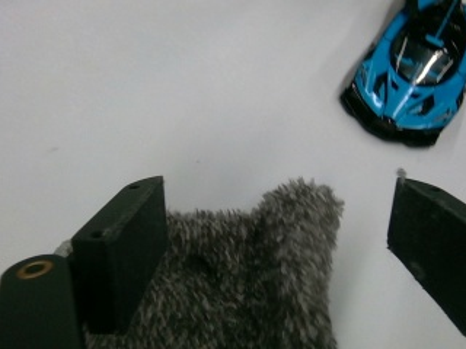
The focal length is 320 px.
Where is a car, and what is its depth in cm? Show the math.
Position in the image: (404, 95)
Edge pixels: (383, 35), (465, 84)
Apparent span = √((465 - 383)² + (84 - 35)²) = 96 px
True span ≈ 6.2 cm
Depth = focal length × true span / apparent span = 320 × 6.2 / 96 = 20.7 cm
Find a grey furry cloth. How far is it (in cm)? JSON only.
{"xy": [236, 294], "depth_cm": 11.7}
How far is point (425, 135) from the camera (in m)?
0.193
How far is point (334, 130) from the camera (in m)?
0.203
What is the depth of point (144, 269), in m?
0.081
